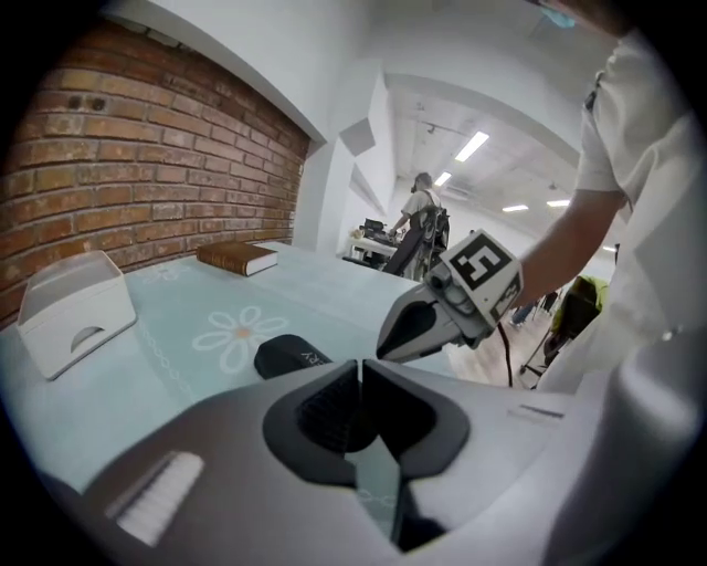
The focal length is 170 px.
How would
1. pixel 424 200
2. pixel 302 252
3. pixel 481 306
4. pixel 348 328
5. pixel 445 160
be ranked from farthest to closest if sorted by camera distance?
pixel 445 160 > pixel 424 200 > pixel 302 252 > pixel 348 328 > pixel 481 306

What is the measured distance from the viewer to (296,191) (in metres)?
0.975

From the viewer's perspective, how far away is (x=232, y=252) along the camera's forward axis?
1.389 ft

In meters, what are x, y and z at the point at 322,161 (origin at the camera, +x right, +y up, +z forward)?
(-0.219, 0.757, 0.909)

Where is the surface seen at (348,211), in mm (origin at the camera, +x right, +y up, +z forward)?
(-110, 962, 2189)

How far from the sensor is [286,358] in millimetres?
159

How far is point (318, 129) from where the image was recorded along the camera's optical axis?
731 mm

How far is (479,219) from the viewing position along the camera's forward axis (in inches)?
170.30

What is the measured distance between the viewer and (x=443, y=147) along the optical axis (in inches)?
108.68

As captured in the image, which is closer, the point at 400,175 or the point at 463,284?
the point at 463,284

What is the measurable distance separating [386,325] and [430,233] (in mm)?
911

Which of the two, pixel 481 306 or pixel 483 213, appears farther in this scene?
pixel 483 213

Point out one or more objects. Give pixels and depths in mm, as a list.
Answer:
- brown book (238,258): 396 mm

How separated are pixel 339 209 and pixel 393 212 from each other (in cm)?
462.9

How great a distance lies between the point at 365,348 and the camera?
0.275 m

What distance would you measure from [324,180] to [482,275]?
107.2cm

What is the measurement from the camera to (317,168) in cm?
92.8

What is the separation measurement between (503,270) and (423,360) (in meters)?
0.211
